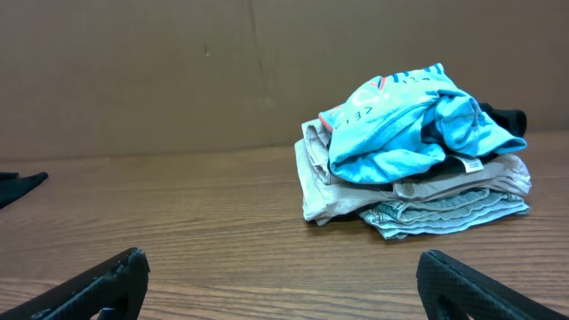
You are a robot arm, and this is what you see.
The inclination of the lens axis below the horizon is 26 degrees.
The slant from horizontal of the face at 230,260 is 0 degrees.
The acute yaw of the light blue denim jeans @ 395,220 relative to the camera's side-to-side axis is 5 degrees.
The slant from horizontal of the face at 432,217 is 60 degrees.
